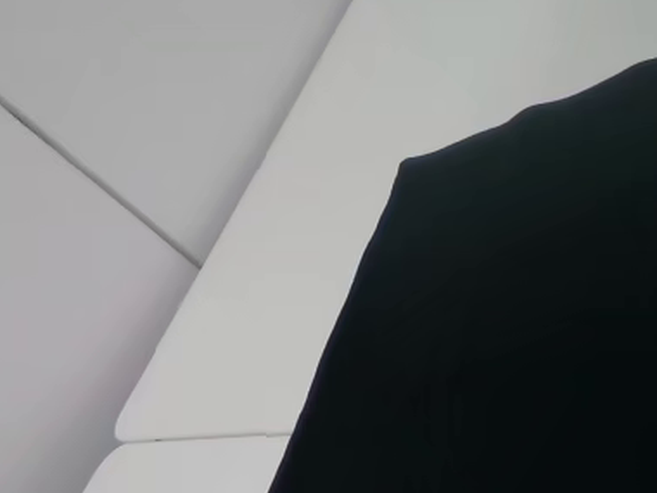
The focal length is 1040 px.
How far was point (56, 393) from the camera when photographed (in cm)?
93.6

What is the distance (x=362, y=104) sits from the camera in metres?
0.981

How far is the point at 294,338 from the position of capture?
0.787 meters

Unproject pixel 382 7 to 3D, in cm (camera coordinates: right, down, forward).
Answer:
(5.7, -25.0, 110.0)

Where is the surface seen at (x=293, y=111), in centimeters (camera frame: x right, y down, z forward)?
(-3.7, -14.1, 109.6)

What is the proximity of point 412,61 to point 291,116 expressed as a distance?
18.0 centimetres

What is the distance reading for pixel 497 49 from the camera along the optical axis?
2.794 feet

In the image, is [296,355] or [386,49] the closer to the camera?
[296,355]

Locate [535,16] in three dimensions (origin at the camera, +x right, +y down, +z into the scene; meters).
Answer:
(0.167, -0.186, 0.839)

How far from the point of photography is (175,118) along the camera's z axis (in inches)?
40.30

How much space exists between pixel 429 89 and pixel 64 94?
1.063ft

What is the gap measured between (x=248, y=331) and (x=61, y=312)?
19.1 centimetres

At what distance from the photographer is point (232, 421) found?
774mm

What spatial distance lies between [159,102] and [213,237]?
0.140 meters

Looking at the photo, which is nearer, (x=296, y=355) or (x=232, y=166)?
(x=296, y=355)

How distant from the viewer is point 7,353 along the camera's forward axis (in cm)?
91.0

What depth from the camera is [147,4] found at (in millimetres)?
1010

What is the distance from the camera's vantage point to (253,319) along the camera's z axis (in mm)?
856

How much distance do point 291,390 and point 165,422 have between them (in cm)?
15.5

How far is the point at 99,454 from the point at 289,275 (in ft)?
0.841
